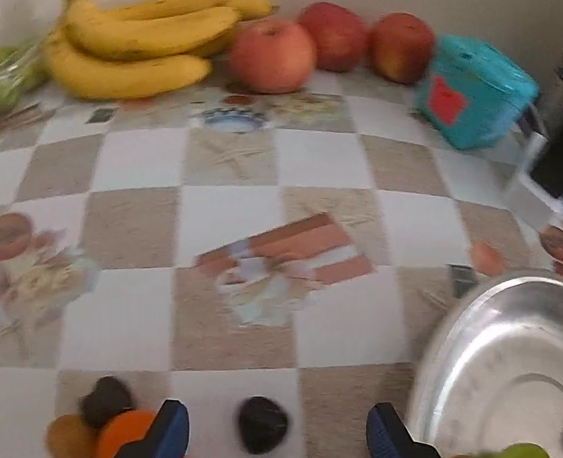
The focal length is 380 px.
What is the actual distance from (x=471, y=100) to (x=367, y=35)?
0.130 meters

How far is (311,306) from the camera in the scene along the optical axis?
205 mm

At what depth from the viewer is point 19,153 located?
25.8 centimetres

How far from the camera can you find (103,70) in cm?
28.3

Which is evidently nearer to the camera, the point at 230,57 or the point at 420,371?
the point at 420,371

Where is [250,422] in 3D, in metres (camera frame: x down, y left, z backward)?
(0.084, 0.014, -0.148)

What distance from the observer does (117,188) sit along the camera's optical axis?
0.240 meters

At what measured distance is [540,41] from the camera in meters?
0.396

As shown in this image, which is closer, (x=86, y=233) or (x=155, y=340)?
(x=155, y=340)

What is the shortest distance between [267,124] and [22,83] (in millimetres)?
255

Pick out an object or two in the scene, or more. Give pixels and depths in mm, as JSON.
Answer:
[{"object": "teal box", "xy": [475, 90], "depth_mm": 265}, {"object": "brownish fruit", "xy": [71, 438], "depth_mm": 131}, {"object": "dark fruit", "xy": [263, 424], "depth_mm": 147}]

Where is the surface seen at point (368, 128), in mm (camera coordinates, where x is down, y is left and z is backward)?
(-87, -73, -306)

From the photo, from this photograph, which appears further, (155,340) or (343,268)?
(343,268)

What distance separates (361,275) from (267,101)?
0.176 meters

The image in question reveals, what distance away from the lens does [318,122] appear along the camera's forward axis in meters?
0.301

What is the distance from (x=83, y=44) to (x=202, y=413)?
317mm

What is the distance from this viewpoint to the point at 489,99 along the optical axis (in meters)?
0.263

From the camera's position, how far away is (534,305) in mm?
205
